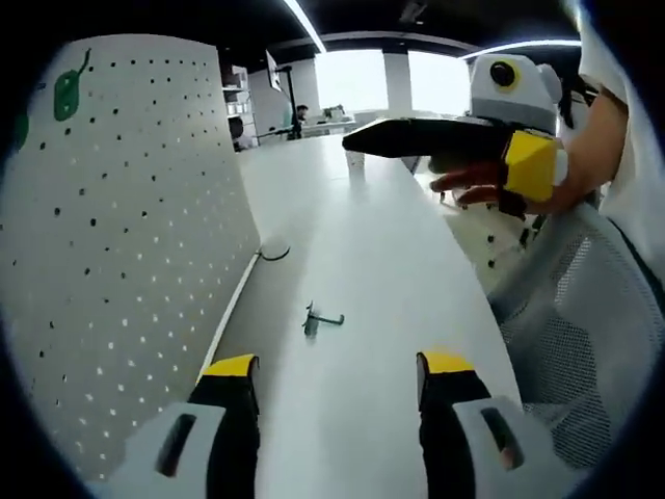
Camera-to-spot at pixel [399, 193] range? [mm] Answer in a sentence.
It's about 531 mm away.
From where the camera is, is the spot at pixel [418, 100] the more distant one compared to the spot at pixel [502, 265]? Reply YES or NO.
YES
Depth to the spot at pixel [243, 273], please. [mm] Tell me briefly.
Roughly 328 mm from the viewpoint.
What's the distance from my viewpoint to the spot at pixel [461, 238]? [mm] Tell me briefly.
1571 mm.
